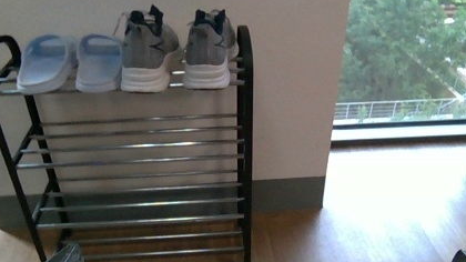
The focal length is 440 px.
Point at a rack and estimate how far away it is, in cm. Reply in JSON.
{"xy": [190, 217], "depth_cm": 117.1}
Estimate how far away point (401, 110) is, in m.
1.51
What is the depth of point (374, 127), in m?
1.55
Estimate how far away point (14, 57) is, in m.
0.84
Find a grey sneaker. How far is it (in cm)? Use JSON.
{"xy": [212, 46], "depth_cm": 76.3}
